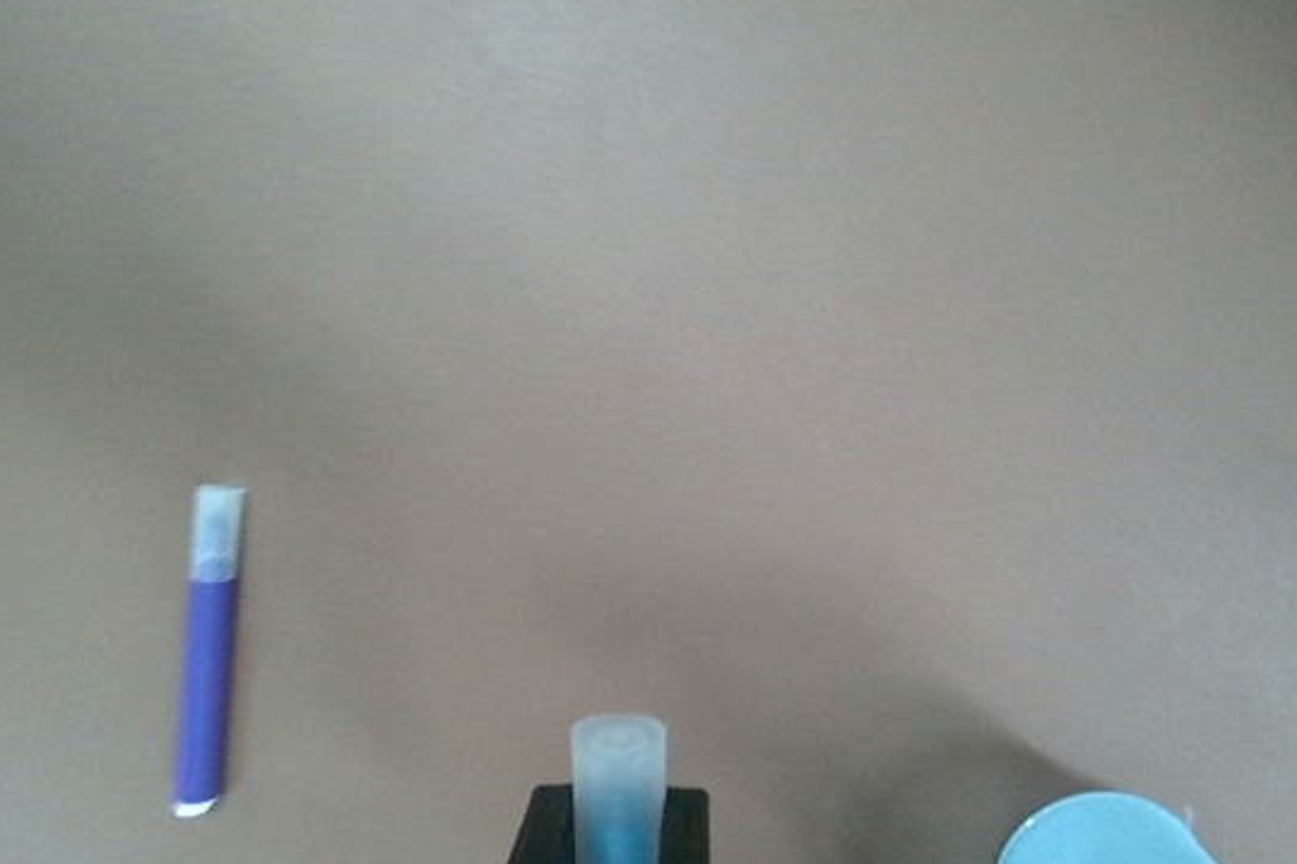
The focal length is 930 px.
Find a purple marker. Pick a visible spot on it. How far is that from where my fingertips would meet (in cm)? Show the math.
Where the fingertips would meet: pixel (625, 848), depth ≈ 16.4 cm
Purple marker: pixel (217, 504), depth ≈ 35.0 cm
Ahead = object depth - fingertip depth = 35.0 - 16.4 = 18.6 cm
Right of the fingertips ≈ -16.6 cm
Down from the fingertips ≈ -6.2 cm
Straight-line distance = √(ahead² + right² + down²) = √(18.6² + (-16.6)² + (-6.2)²) = 25.7 cm
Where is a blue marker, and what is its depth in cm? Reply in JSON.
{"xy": [619, 747], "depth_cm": 14.9}
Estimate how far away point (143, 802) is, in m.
0.377
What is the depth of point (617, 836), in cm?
14.9
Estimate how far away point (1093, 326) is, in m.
0.326
